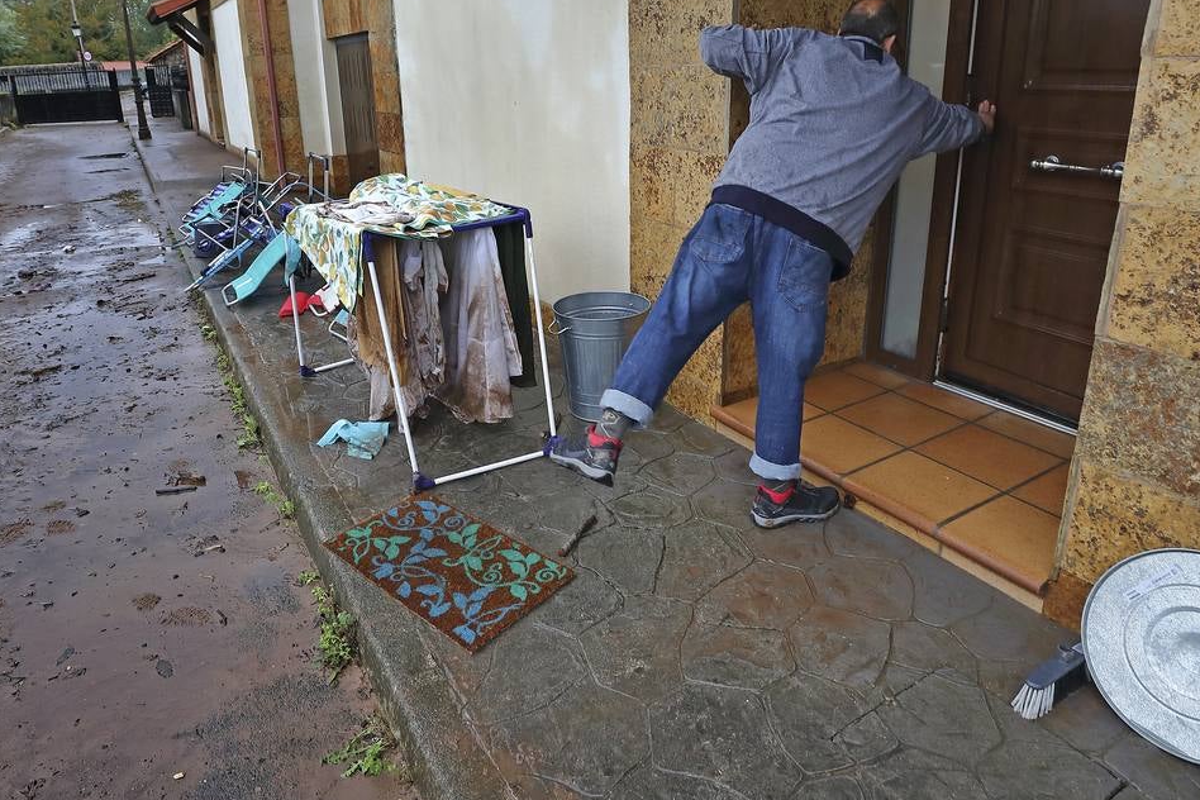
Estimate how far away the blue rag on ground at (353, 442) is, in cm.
395.7
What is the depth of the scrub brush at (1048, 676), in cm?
214.6
